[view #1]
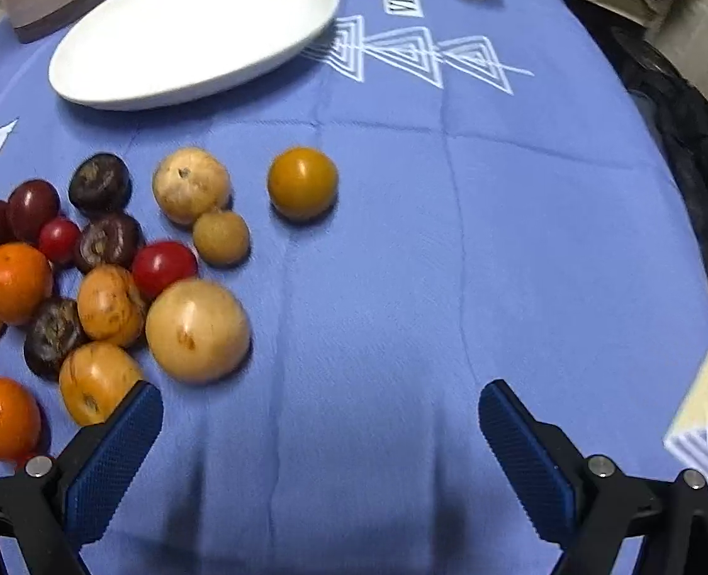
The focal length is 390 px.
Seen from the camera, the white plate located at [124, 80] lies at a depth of 9.3 inches.
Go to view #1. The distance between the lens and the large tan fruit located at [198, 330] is 5.6 inches.
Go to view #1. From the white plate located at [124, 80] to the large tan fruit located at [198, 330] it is 9.4 inches.
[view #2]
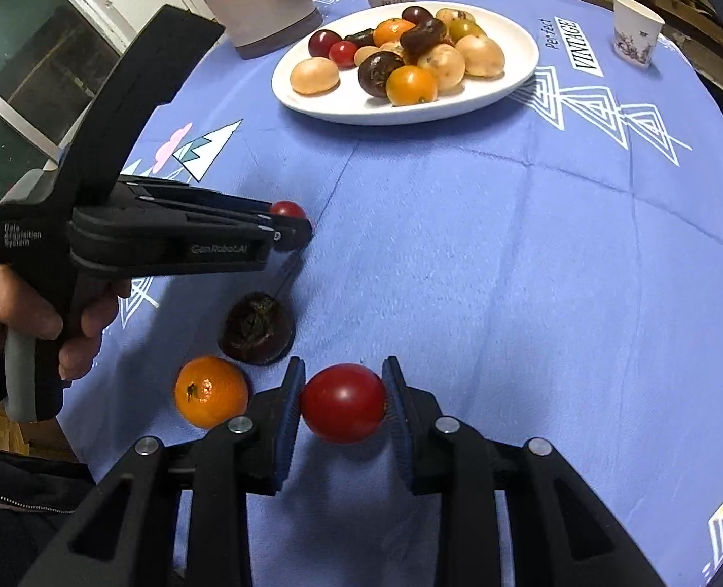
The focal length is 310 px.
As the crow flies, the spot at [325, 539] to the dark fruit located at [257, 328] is 5.1 inches.
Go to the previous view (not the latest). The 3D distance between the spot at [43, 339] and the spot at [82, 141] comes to 6.3 inches.
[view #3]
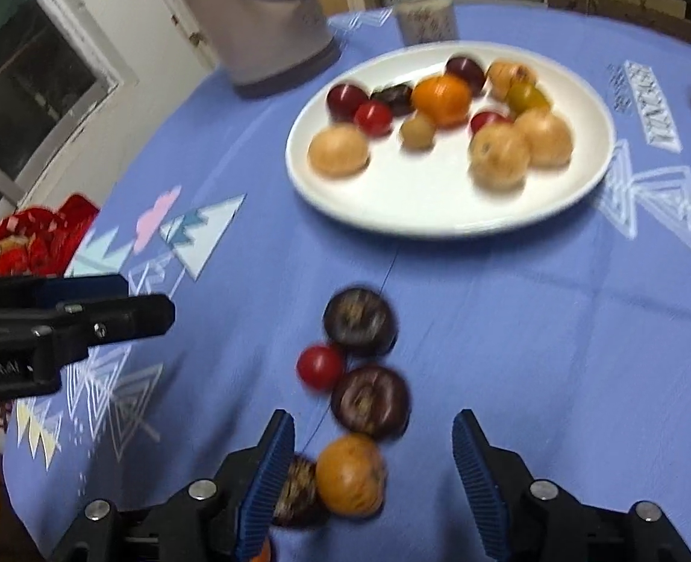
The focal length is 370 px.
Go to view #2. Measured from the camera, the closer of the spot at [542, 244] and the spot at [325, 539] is the spot at [325, 539].
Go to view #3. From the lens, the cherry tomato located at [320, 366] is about 7.7 inches away.
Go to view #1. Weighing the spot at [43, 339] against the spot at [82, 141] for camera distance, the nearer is the spot at [43, 339].
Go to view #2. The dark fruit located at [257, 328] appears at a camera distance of 6.7 inches.
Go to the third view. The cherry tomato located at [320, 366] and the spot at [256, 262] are 4.6 inches apart.
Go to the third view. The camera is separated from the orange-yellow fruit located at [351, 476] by 5.8 inches.
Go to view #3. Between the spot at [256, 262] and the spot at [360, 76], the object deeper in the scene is the spot at [360, 76].
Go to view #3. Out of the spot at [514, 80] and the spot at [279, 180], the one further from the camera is the spot at [279, 180].
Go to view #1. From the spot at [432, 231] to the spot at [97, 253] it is 7.1 inches.
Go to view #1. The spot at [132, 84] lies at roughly 9.3 inches from the camera.
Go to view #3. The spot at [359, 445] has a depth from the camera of 6.3 inches.
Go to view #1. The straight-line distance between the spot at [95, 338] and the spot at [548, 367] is 8.7 inches.
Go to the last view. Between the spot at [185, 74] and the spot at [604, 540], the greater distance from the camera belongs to the spot at [185, 74].
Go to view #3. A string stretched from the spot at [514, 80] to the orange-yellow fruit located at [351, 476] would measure 12.1 inches.
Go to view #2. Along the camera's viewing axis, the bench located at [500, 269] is 6.3 inches out.
